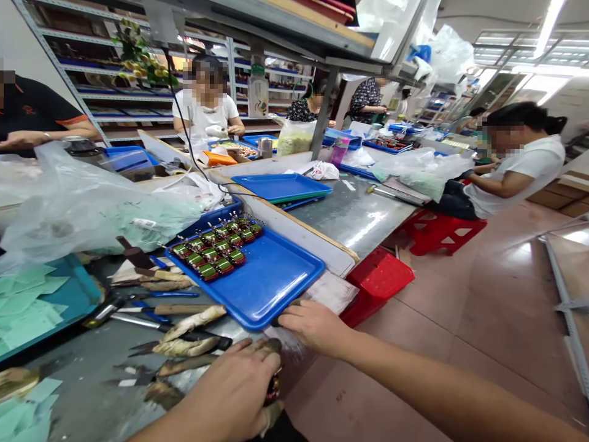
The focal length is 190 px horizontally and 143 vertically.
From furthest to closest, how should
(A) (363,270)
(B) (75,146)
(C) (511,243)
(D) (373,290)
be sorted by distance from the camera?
(C) (511,243), (A) (363,270), (D) (373,290), (B) (75,146)

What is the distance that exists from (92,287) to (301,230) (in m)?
0.43

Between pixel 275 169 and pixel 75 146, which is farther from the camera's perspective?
pixel 275 169

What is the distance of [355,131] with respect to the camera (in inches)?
55.51

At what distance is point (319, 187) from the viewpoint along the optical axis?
82.8 cm

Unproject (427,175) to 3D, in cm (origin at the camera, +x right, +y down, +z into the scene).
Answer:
(66.2, -30.0, 95.1)

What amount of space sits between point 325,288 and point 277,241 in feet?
0.69

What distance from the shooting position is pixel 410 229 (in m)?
1.74

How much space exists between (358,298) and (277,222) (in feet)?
1.91

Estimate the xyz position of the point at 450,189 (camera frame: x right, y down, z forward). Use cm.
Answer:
(120.9, -32.2, 148.2)

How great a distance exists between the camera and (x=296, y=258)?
0.54 m

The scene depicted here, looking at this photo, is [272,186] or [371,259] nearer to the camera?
[272,186]

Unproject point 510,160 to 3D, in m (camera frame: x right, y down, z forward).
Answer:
(1.142, -0.424, 0.999)

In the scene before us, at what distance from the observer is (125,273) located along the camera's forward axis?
43.1cm

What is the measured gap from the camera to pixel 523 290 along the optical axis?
1.56 meters

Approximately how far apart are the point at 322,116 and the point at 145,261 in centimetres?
93.3

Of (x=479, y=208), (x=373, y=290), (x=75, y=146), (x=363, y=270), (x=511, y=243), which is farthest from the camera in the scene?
(x=511, y=243)

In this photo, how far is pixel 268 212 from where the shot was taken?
54.8 centimetres

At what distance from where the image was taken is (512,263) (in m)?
1.85

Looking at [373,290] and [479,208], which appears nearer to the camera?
[373,290]

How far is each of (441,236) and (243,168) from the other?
169.0 centimetres

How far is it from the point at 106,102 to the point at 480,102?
4.75 m

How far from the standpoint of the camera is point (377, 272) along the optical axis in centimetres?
84.7
